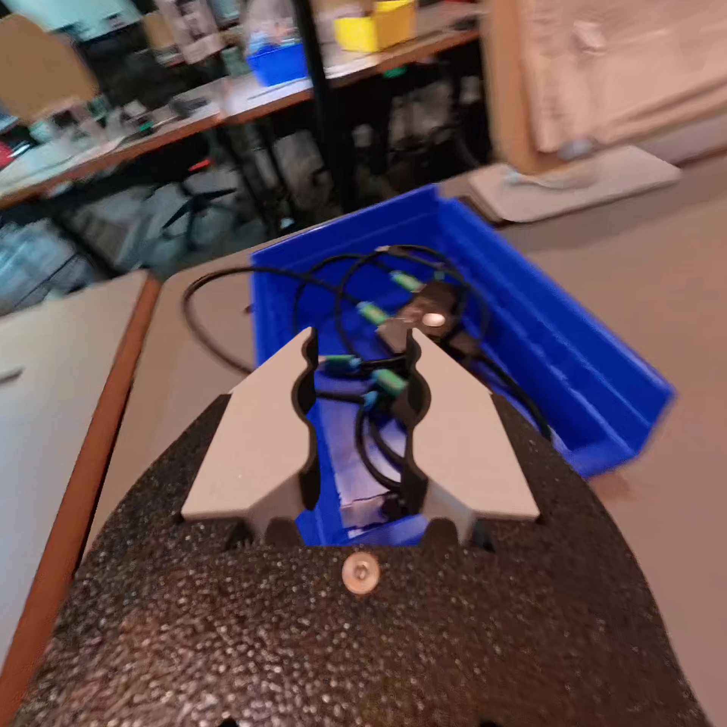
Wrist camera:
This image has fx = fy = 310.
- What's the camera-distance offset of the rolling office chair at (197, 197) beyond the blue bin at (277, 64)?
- around 0.93 meters
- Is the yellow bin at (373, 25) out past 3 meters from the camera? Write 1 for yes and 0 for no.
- 0
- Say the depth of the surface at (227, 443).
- around 0.08 meters
